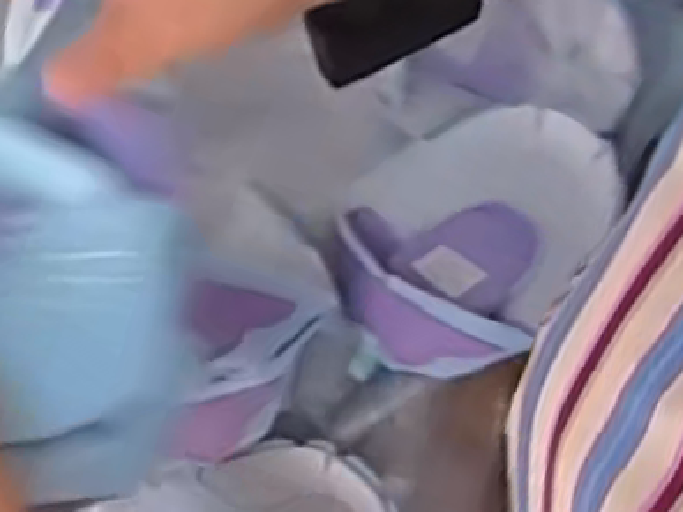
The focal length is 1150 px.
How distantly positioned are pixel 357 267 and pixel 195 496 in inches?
6.24

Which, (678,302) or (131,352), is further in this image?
(131,352)

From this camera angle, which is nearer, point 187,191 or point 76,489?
point 76,489

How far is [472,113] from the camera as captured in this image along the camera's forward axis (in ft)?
2.255

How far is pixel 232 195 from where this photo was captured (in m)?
0.670

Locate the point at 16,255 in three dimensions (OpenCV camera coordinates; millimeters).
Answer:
(-116, 0, 406)

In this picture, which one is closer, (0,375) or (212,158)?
(0,375)

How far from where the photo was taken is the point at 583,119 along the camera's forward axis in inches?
26.67

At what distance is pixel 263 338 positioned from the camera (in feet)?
1.917

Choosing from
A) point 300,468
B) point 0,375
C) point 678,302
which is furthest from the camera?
point 300,468

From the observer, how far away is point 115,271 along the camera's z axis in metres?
0.410

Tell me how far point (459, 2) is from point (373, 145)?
218 millimetres

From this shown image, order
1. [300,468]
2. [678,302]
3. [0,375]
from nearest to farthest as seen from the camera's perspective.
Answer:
[678,302]
[0,375]
[300,468]

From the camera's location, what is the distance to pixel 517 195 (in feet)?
2.175

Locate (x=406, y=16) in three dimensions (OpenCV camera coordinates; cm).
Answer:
(2.6, -9.5, 45.8)

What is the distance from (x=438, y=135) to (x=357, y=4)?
25.1 centimetres

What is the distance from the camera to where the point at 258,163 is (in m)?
0.675

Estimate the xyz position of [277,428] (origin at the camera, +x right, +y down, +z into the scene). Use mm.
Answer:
(-36, 97, 653)

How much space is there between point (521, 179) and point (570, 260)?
0.063m

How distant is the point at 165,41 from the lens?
41.1 cm

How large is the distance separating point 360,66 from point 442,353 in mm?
194

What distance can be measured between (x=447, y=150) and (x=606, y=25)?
0.376 ft

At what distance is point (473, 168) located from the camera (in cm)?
67.8
